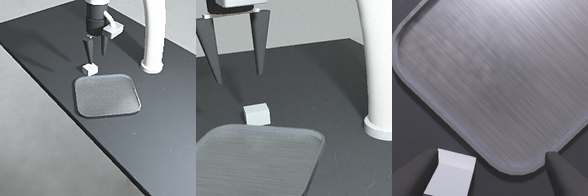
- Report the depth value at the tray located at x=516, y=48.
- 24.0 cm
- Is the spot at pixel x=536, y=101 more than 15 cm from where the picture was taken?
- yep
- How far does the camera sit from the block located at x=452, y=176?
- 24.4 cm
